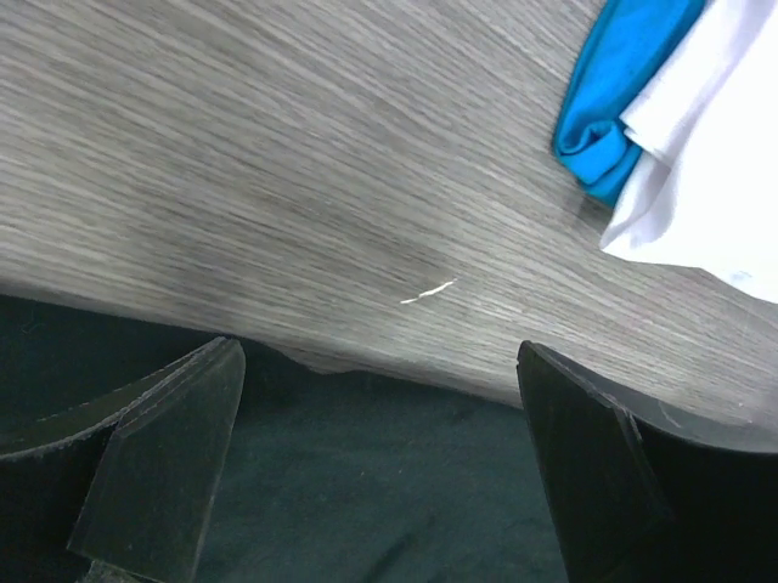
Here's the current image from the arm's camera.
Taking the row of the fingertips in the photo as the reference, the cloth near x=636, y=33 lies above it.
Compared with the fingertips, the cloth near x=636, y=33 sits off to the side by 88 mm to the right.
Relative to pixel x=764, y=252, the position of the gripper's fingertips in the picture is lower.
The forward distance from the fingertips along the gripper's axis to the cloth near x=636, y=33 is 90 mm.
